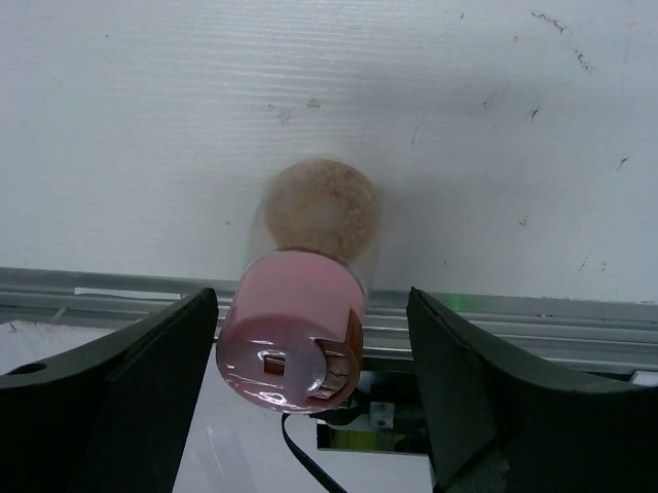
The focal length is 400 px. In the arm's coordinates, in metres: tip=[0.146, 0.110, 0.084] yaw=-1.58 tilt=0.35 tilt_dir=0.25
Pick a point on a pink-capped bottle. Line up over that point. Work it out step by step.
Pink-capped bottle: at (291, 336)
Where the gripper would land: (312, 297)
Gap right in the image ≈ -0.001 m
Gap up in the image ≈ 0.010 m (as if seen from straight overhead; perspective puts the point's pixel below the landing spot)
Image right, in the arm's axes = (cos(yaw), sin(yaw)) = (cos(-1.58), sin(-1.58)) = (-0.009, -1.000)
Image up, in the arm's axes = (-sin(yaw), cos(yaw)) = (1.000, -0.009)
Move = gap right * image right + gap up * image up = -0.001 * (-0.009, -1.000) + 0.010 * (1.000, -0.009) = (0.010, 0.001) m
Target = tip + move = (0.146, 0.110) + (0.010, 0.001) = (0.156, 0.111) m
Distance to move = sqrt(0.010^2 + 0.001^2) = 0.010 m
Lined up to begin with (within 0.02 m)? 0.010 < 0.02, so yes
